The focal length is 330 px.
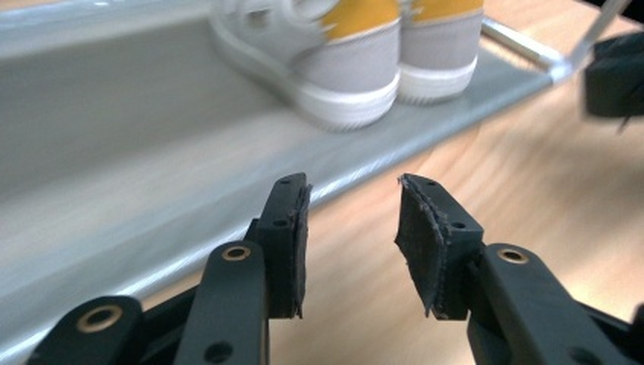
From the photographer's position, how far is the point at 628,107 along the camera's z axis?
0.14 metres

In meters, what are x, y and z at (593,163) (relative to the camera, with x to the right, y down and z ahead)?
(0.157, -0.011, 0.190)

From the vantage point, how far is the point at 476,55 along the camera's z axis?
205mm

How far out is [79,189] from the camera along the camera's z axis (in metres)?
0.16

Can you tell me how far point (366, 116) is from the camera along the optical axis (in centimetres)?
18.9

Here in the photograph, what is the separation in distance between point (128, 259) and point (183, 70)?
13.4 centimetres

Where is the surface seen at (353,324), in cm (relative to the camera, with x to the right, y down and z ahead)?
(1.2, 5.5, 12.7)

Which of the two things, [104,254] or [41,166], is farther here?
[41,166]

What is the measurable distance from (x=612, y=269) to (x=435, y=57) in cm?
13.7

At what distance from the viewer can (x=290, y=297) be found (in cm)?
7.5

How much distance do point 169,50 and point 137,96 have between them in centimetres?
5.0

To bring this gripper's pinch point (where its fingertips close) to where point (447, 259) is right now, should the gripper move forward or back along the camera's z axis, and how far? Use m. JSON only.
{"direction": "back", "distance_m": 0.041}

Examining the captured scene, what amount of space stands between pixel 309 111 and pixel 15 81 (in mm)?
182

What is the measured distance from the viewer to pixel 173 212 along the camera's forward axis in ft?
0.50

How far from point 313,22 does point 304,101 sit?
0.152ft

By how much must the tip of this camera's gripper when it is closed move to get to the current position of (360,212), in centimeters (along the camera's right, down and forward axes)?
(0.9, 0.7, 4.6)

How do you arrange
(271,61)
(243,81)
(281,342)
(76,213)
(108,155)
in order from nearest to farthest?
(281,342), (76,213), (108,155), (271,61), (243,81)

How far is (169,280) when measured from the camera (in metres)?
0.13

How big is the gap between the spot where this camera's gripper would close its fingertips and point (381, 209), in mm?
52

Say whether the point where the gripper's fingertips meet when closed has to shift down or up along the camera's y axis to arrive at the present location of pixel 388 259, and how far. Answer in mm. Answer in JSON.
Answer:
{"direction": "down", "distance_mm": 26}

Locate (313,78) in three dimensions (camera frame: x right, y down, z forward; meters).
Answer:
(-0.005, -0.056, 0.177)

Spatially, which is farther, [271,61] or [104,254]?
[271,61]

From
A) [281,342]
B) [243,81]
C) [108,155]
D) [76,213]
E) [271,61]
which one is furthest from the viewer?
[243,81]

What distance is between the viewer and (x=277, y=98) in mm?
207

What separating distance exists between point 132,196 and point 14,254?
0.05m

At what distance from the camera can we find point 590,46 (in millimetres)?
225
